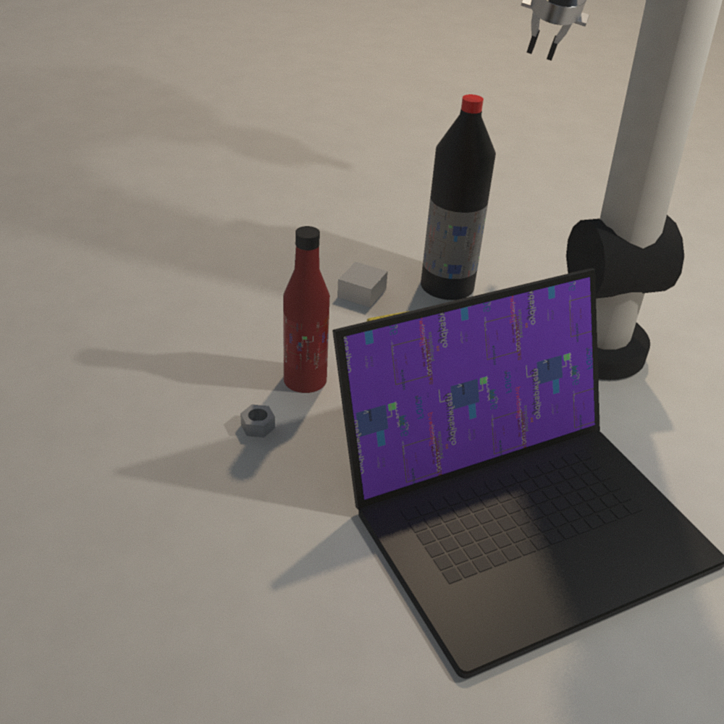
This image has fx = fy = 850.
<question>Is the distance from the camera to the block at (362, 284) greater than the distance to the bottle at (305, 317)? Return a boolean.</question>
<answer>true</answer>
<question>What's the z-distance of the surface at (699, 31) from the camera?</question>
<answer>The estimated depth of the surface at (699, 31) from the camera is 962 mm.</answer>
<question>Along the viewing direction, how far away is the surface at (348, 674)?</question>
<answer>Measured from the camera, the surface at (348, 674) is 829 mm away.</answer>
